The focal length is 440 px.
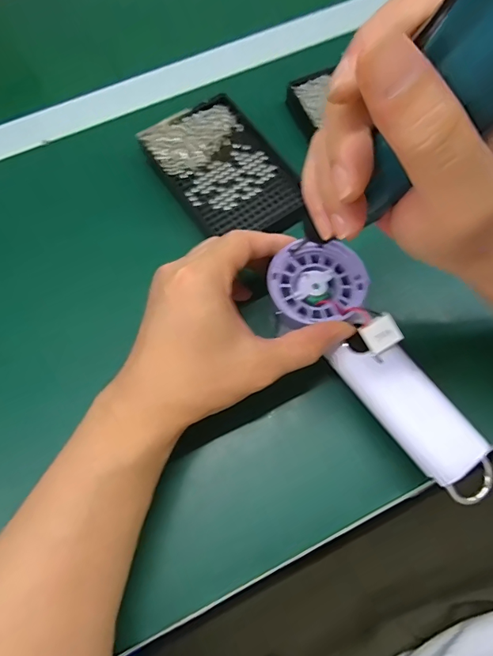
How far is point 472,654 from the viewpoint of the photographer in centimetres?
32.5

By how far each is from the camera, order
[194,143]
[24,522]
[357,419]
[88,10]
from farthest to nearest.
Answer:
1. [88,10]
2. [194,143]
3. [357,419]
4. [24,522]

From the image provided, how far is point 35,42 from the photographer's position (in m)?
1.109

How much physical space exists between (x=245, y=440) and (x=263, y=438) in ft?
0.043

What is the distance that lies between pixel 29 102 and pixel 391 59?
1345 mm

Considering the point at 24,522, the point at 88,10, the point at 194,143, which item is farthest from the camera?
the point at 88,10

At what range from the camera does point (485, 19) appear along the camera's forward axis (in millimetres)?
116

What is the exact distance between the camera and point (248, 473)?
0.995 feet

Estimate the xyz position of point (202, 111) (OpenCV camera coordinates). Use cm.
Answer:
(-3.8, -19.1, 38.2)

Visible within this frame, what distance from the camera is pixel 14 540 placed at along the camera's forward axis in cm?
22.9

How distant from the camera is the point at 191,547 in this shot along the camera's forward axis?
0.281m

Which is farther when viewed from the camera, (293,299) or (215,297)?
(293,299)

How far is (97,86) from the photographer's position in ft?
4.016

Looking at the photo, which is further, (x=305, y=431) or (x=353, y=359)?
(x=305, y=431)

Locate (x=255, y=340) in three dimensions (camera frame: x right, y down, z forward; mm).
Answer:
(5, 7, 253)

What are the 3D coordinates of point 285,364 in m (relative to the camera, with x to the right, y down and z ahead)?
(0.023, 0.021, 0.256)

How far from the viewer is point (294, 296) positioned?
11.50 inches

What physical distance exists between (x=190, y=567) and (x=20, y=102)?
1.300 metres

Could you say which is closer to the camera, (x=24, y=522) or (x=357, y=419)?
(x=24, y=522)

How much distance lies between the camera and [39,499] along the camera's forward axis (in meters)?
0.238

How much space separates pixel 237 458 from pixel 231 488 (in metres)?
0.020

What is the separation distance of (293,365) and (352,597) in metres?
0.273

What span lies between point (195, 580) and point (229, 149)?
12.83 inches
